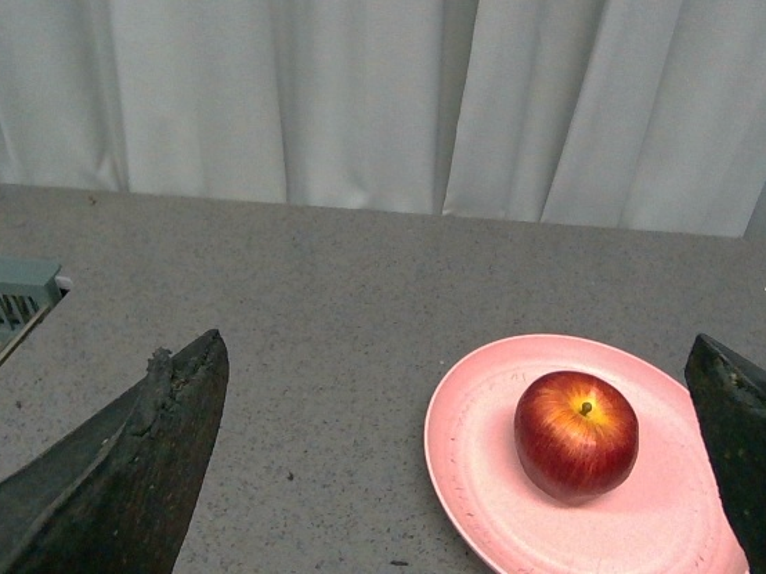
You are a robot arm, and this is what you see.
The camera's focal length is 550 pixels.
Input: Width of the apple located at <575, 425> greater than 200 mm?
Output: Nope.
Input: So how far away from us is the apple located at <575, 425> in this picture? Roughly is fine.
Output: Roughly 349 mm.
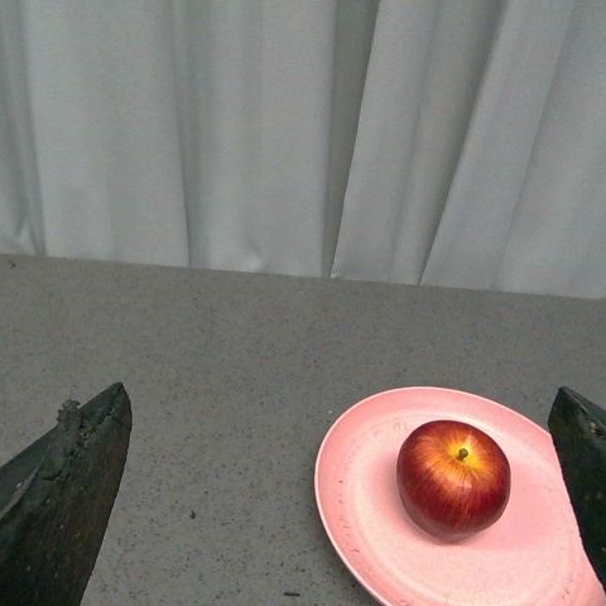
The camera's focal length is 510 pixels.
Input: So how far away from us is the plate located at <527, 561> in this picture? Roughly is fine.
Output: Roughly 368 mm.
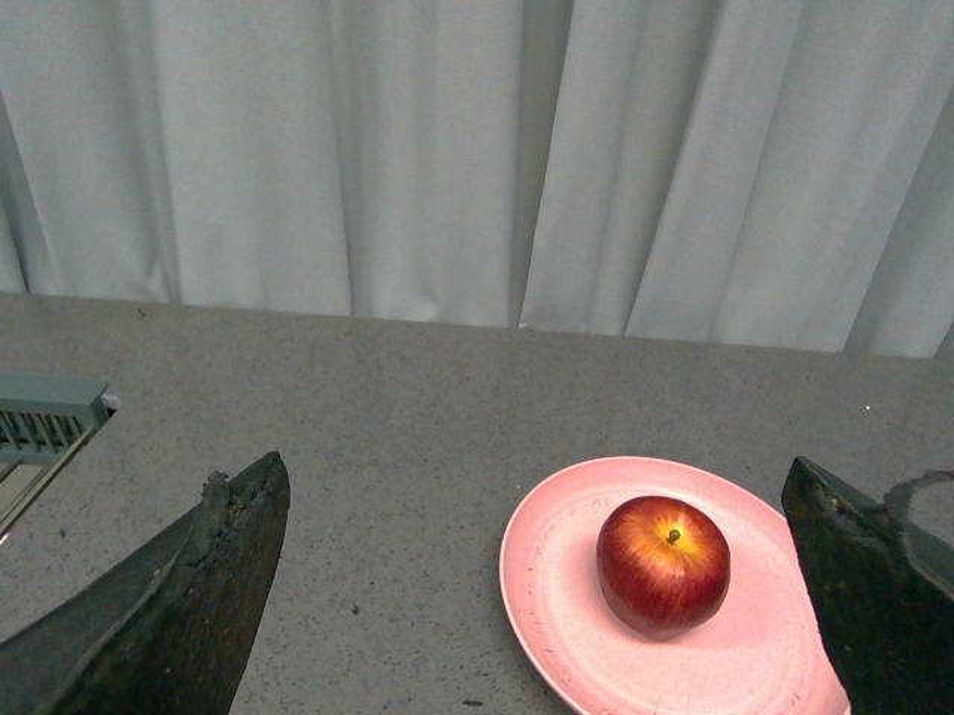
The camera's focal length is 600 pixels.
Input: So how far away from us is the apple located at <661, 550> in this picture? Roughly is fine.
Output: Roughly 351 mm.
